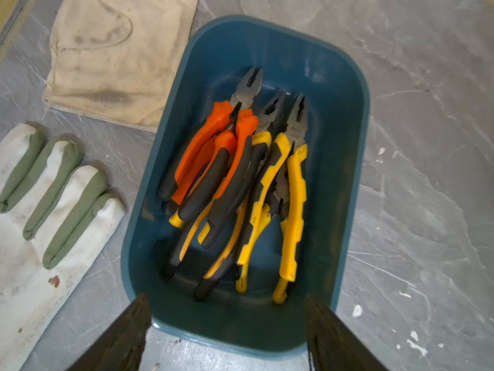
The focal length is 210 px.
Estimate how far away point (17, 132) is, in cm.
21.2
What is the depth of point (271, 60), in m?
0.209
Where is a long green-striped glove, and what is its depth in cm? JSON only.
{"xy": [28, 229], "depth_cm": 20.2}
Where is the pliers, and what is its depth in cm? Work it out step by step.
Position in the image: (228, 121)
Edge pixels: (169, 212), (262, 80)
Apparent span = √((262 - 169)² + (212 - 80)²) = 161 px
Physical span ≈ 15.3 cm
Distance from the camera = focal length × physical span / apparent span = 210 × 15.3 / 161 = 20.0 cm
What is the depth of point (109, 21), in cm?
23.5
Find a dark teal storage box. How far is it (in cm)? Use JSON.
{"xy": [236, 322], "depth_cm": 18.0}
